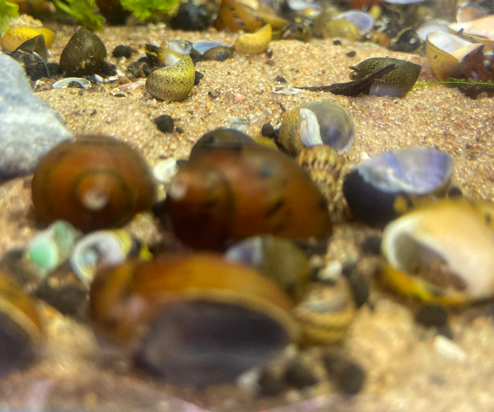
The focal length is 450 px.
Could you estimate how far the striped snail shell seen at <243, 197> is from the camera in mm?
Roughly 59 millimetres.

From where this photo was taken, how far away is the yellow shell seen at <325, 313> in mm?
About 55 millimetres.

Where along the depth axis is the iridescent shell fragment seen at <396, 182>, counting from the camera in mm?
Roughly 67 millimetres from the viewpoint.

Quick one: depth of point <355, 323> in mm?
I'd say 58 millimetres.

